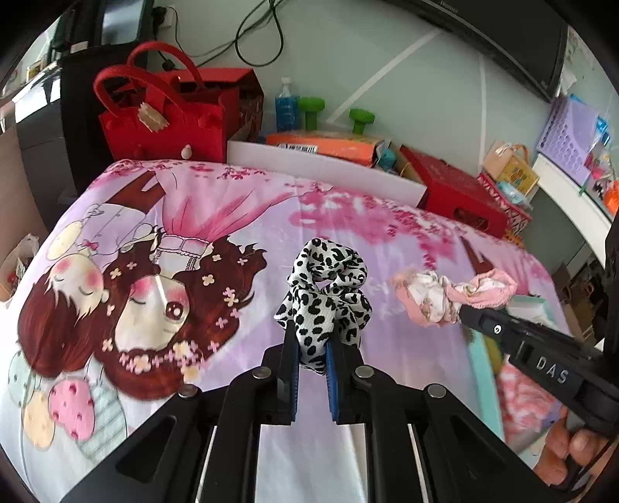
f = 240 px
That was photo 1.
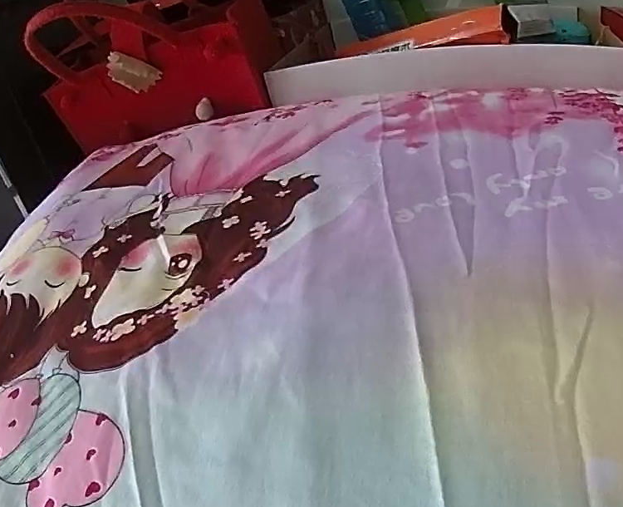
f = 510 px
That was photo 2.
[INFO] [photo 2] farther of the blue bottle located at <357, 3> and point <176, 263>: The blue bottle located at <357, 3>.
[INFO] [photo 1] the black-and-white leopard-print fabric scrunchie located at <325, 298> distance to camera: 11.0 centimetres.
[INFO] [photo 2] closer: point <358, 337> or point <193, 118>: Point <358, 337>.
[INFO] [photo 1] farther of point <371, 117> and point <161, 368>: Point <371, 117>.
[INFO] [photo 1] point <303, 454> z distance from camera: 13.8 centimetres.
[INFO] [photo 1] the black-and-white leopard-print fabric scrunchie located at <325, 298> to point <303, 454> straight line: 13.1 centimetres.
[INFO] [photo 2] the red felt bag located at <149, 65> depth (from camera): 57.1 centimetres.
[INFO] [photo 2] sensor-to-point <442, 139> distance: 39.0 centimetres.
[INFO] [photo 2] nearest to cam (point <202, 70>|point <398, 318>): Point <398, 318>.
